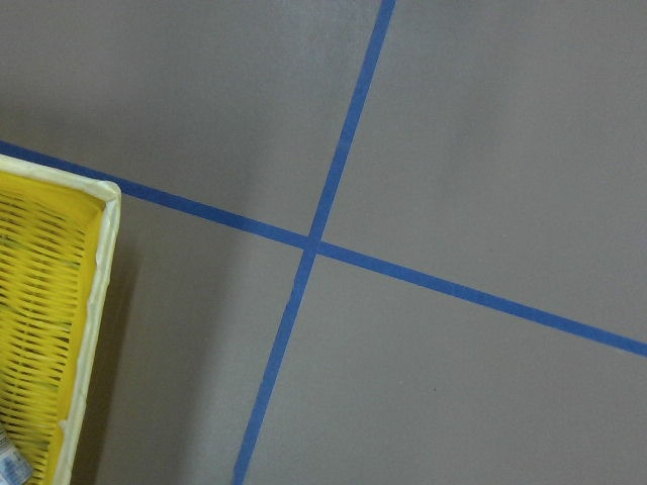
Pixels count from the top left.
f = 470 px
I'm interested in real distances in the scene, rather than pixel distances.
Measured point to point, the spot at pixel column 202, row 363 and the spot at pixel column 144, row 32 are 24.8 cm apart.
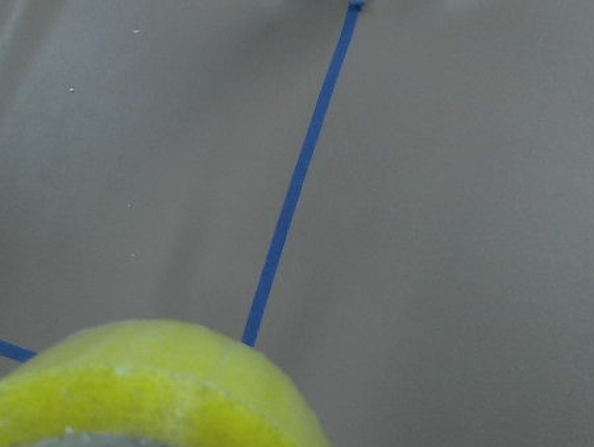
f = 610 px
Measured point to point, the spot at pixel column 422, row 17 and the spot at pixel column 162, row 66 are 22.2 cm apart.
